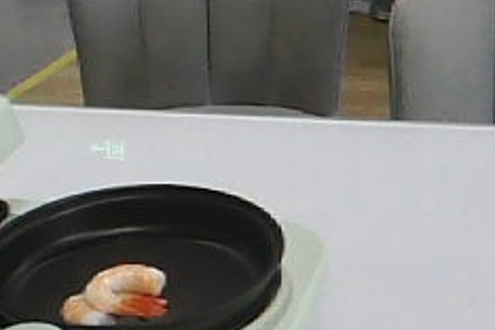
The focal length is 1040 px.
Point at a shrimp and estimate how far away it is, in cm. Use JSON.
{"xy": [127, 290], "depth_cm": 52.5}
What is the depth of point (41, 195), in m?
0.816
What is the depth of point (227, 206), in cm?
59.4
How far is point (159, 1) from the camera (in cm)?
180.5
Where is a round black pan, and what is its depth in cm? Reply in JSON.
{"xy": [212, 242], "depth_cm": 59.6}
